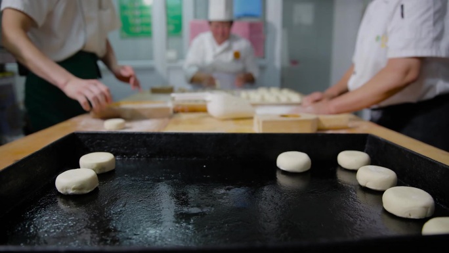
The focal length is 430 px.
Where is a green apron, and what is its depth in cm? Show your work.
Pixel: (53, 97)
Edge pixels: (25, 127), (94, 54)
Size in pixels = √((94 − 25)² + (127 − 54)²) = 100 px
Real size ≈ 36.3 cm
Distance = focal length × real size / size in pixels = 430 × 36.3 / 100 = 156.1 cm
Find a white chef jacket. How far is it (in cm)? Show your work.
Pixel: (220, 58)
Edge pixels: (186, 56), (256, 61)
Size in pixels = √((256 − 186)² + (61 − 56)²) = 70 px
Real size ≈ 49.8 cm
Distance = focal length × real size / size in pixels = 430 × 49.8 / 70 = 305.9 cm
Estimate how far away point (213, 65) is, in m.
3.019
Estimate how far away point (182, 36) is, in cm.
345.6
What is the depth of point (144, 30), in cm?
346.2
